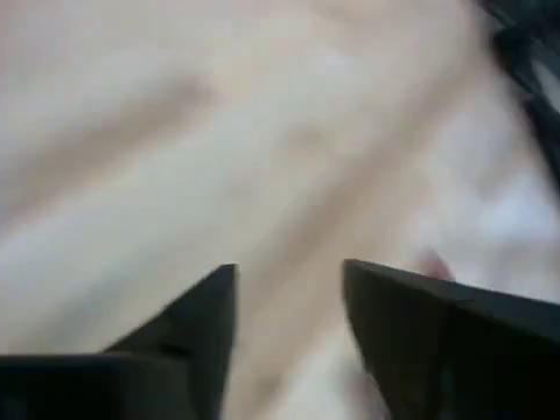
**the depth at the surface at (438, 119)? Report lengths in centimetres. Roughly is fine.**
Maybe 44 cm.

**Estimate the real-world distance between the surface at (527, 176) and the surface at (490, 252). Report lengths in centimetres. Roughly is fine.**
approx 18 cm

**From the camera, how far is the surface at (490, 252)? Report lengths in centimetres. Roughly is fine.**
That's 46 cm.

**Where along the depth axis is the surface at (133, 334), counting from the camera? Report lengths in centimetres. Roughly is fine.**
7 cm, roughly.

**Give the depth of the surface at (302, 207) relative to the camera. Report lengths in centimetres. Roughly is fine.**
30 cm from the camera.

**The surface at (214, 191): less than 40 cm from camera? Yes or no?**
Yes

